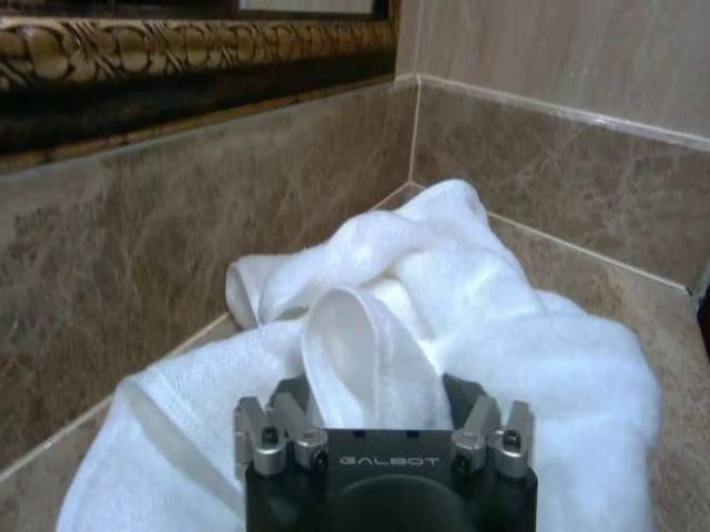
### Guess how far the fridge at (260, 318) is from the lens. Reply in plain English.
The camera can't see the fridge from here.

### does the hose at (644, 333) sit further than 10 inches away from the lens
I can't spot any hose.

### Let me check the distance from pixel (205, 470) to pixel (447, 192). Reply in plain English.
I get 8.7 inches.

